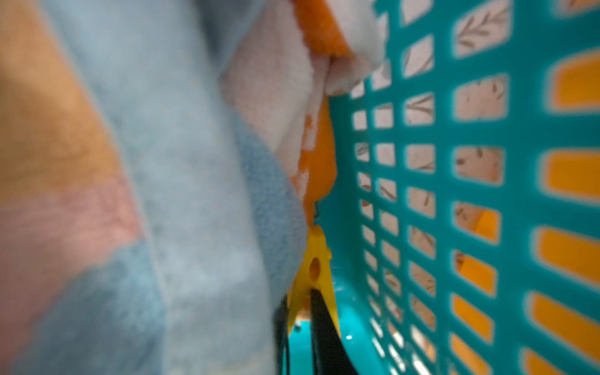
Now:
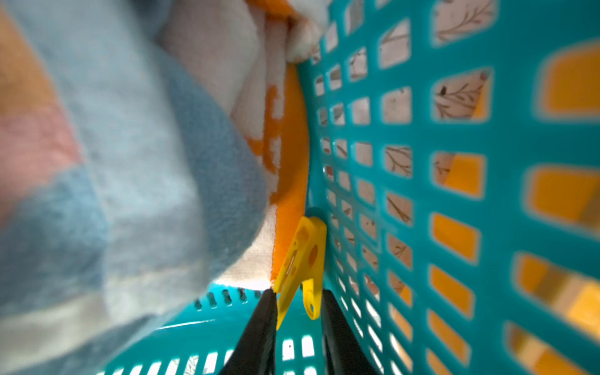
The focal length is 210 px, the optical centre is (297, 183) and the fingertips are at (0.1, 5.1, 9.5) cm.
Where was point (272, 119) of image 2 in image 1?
[304, 150]
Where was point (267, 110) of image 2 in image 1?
[302, 143]
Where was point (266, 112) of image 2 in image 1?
[301, 146]
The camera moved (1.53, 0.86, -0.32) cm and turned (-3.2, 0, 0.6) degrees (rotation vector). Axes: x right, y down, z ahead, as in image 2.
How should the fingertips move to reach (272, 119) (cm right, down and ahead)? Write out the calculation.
Same point in image 1: (304, 150)
Lens distortion: small
Corrected for the turn = (304, 150) rotated by (3.2, 0, -0.6) degrees = (304, 138)
Shift in x = 304 - 272 = 32 px
Pixels from centre = 304 - 297 = 7 px
Depth = (focal length * move right - pixels from centre * move ahead) / shift = (210 * 1.53 - 7 * (-0.32)) / 32 = (321.3 - (-2.24)) / 32 = 323.54 / 32 = 10.1 cm
Right of the camera ≈ -1.2 cm
Down from the camera ≈ -2.9 cm
Offset = (right, down, depth) - fingertips = (-1.2, -2.9, 10.1) - (0.1, 5.1, 9.5) = (-1.3, -8.0, 0.6) cm
Between the fingers? no
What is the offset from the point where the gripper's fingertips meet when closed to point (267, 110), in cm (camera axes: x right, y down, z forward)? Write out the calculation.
Same point in image 1: (302, 143)
Lens distortion: small
Corrected for the turn = (302, 143) rotated by (3.2, 0, -0.6) degrees = (302, 131)
Shift in x = 302 - 267 = 35 px
Pixels from centre = 302 - 297 = 5 px
Depth = (focal length * move right - pixels from centre * move ahead) / shift = (210 * 1.53 - 5 * (-0.32)) / 35 = (321.3 - (-1.6)) / 35 = 322.9 / 35 = 9.2 cm
Right of the camera ≈ -1.3 cm
Down from the camera ≈ -3.0 cm
Offset = (right, down, depth) - fingertips = (-1.3, -3.0, 9.2) - (0.1, 5.1, 9.5) = (-1.4, -8.1, -0.3) cm
Between the fingers? no
